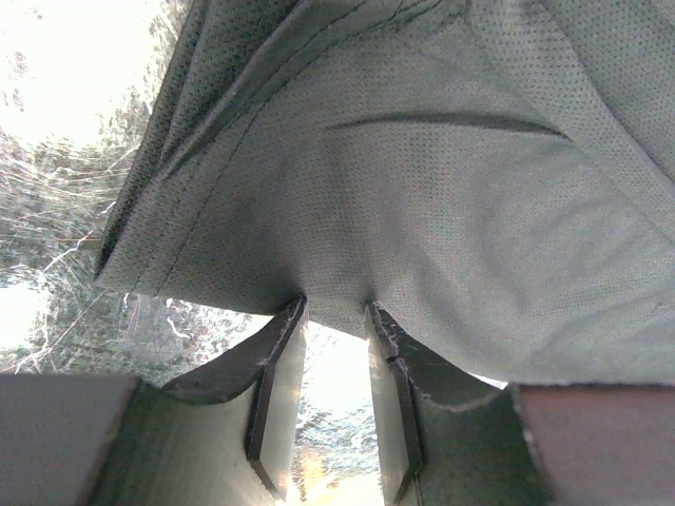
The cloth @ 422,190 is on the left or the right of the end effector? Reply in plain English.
Right, I think.

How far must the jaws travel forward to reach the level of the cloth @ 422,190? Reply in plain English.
1.8 centimetres more.

